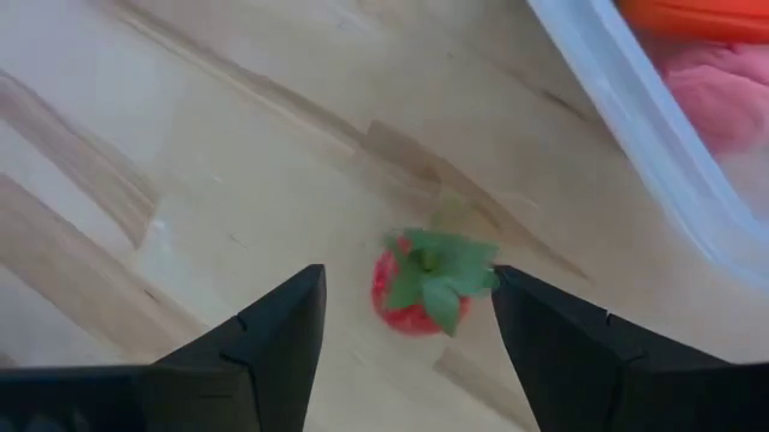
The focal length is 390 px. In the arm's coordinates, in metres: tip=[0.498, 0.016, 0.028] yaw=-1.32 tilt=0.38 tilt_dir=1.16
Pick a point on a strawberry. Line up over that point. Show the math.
Strawberry: pixel (423, 286)
Spot straight below the gripper: (435, 264)
Error right in the image ≈ -0.003 m
Error up in the image ≈ -0.007 m
Image right, in the arm's axes = (cos(yaw), sin(yaw)) = (cos(-1.32), sin(-1.32)) = (0.248, -0.969)
Image up, in the arm's axes = (-sin(yaw), cos(yaw)) = (0.969, 0.248)
Move = error right * image right + error up * image up = -0.003 * (0.248, -0.969) + (-0.007) * (0.969, 0.248) = (-0.008, 0.001) m
Goal = tip + move = (0.498, 0.016) + (-0.008, 0.001) = (0.490, 0.017) m
Length of the move = sqrt((-0.008)^2 + 0.001^2) = 0.008 m
Lined up already (within 0.02 m)? 0.008 < 0.02, so yes
